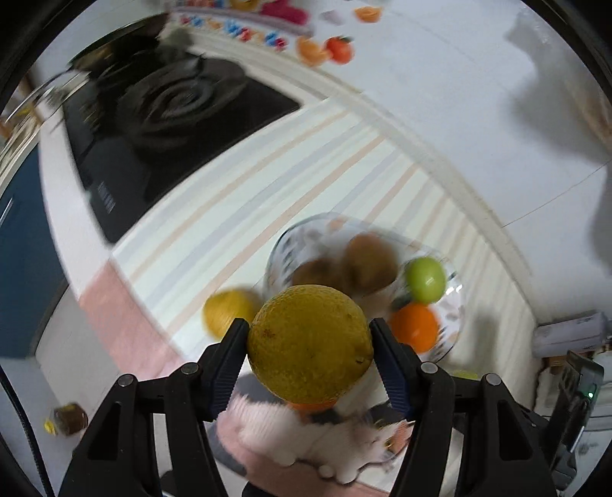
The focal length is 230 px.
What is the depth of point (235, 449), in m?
0.209
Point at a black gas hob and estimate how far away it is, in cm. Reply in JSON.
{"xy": [130, 158], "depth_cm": 27.9}
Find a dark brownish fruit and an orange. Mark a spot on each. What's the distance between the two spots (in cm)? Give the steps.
Dark brownish fruit: pixel (370, 266), depth ≈ 23.4 cm
Orange: pixel (413, 325), depth ≈ 23.7 cm
Difference in the image plane ≈ 8.6 cm
Depth difference = 23.7 - 23.4 = 0.3 cm
Distance = √(difference in the image plane² + depth difference²) = √(8.6² + 0.3²) = 8.6 cm
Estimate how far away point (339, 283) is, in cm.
22.1
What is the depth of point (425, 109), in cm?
29.3
